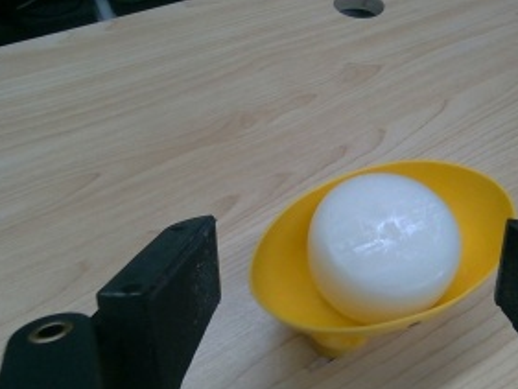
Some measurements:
Measure the width of the white ball located at (386, 233) from the image.
I'd say 0.063 m.
Along the viewing direction, how far away is the yellow bowl located at (284, 290)?
I'd estimate 0.175 m.
